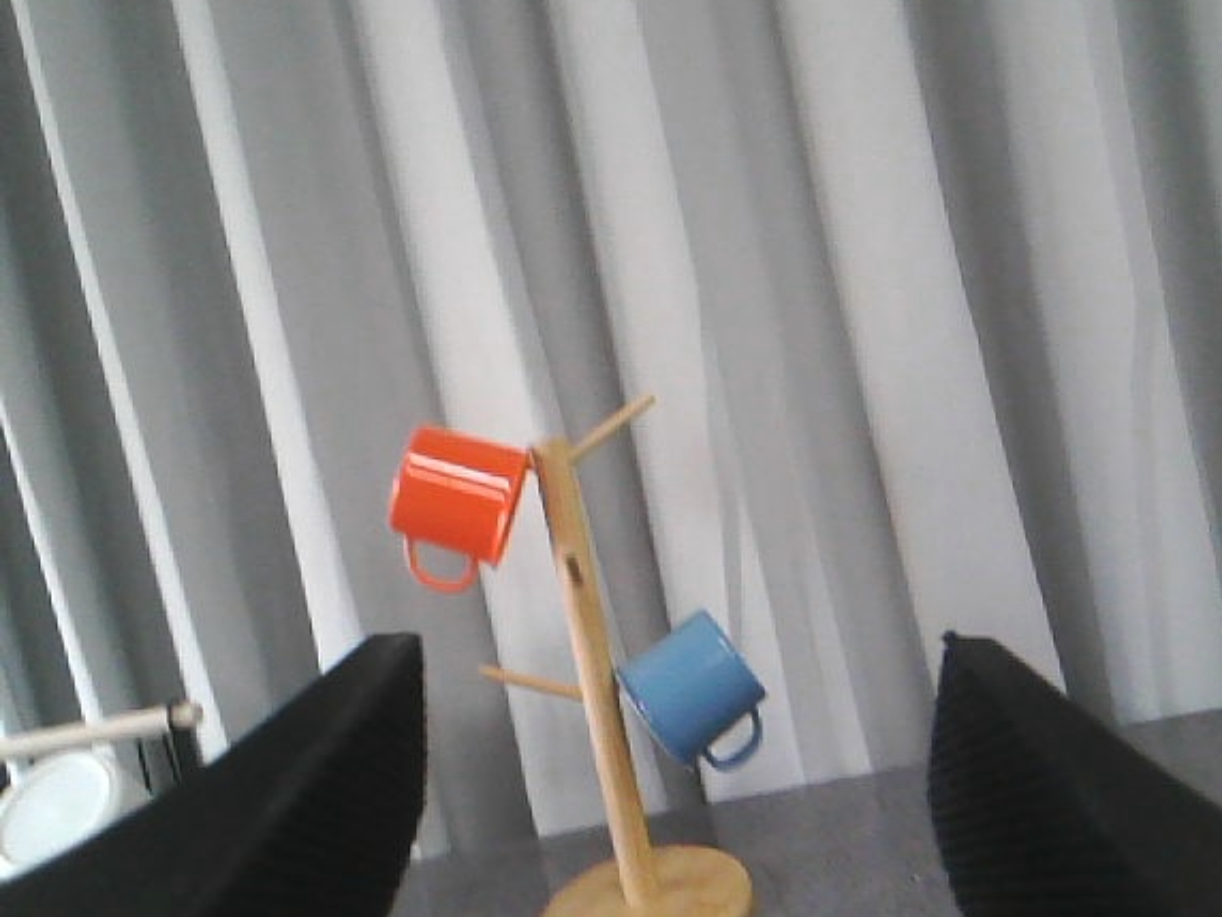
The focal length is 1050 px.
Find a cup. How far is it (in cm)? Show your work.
Position in the image: (458, 482)
Endpoints: (392, 494), (509, 528)
Size in the image = sqrt((509 - 392)**2 + (528 - 494)**2) = 122 px
True size ~ 7.1 cm
Distance from the camera = focal length * true size / size in the image = 1050 * 7.1 / 122 = 61.1 cm
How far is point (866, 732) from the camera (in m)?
0.815
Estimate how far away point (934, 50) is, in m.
0.768
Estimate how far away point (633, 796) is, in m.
0.673
